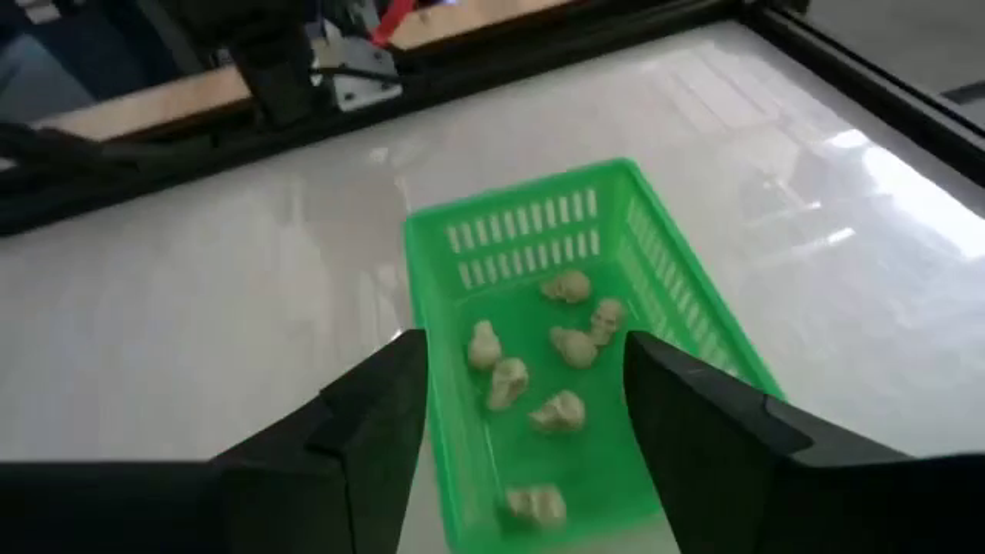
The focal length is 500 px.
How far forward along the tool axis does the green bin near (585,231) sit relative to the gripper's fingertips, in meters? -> Approx. 0.154 m.
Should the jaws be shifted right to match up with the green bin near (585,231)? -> Yes.
